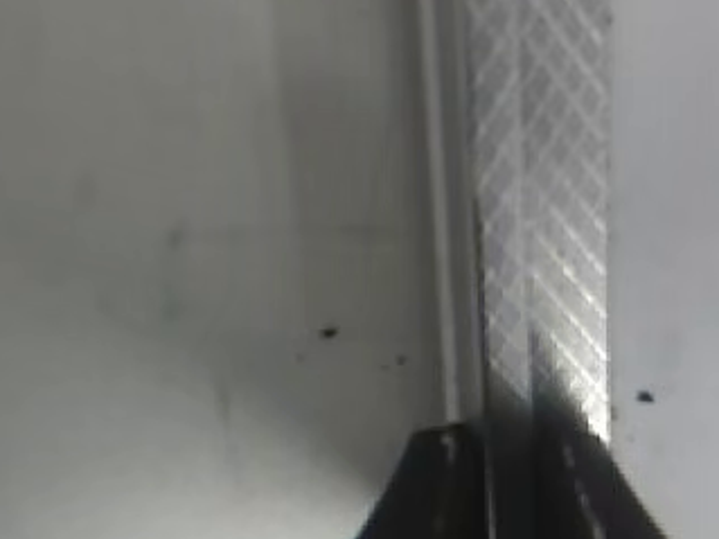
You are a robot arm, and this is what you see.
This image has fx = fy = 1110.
Relative to the camera, point <510, 445> sits at a depth of four inches.
The distance between the lens and point <113, 224> is four inches.
The range from the camera to point <7, 41> is four inches.
Point <496, 143> has a depth from the camera of four inches.
Seen from the camera, point <206, 434> lies at a depth of four inches.
